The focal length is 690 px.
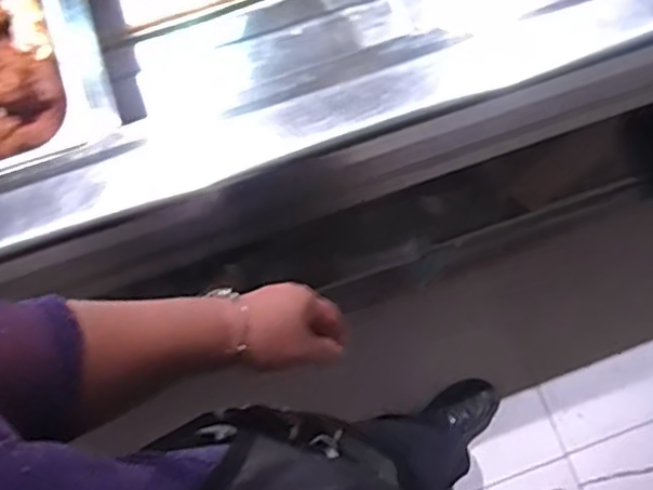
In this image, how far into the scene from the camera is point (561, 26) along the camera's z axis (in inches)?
27.60

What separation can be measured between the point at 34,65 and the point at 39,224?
0.614 ft

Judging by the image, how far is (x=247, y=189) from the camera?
2.285 ft

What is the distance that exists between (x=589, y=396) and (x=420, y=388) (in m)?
0.35

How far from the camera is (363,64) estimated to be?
27.58 inches

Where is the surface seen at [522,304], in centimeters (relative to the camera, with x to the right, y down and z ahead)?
(38.8, 11.6, 132.7)

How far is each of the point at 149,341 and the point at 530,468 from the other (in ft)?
3.38

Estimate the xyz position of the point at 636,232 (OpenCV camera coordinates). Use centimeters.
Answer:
(64.2, -2.7, 137.6)

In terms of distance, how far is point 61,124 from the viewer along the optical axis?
0.69 m

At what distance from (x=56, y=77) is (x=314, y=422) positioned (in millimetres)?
438

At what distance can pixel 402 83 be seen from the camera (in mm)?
671

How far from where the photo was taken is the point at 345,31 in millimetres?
877

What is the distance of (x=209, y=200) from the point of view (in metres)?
0.69

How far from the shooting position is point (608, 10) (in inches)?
27.12

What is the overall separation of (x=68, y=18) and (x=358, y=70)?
298mm

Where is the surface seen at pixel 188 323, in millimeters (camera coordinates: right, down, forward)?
(-96, 56, 506)

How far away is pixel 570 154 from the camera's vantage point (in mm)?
1148
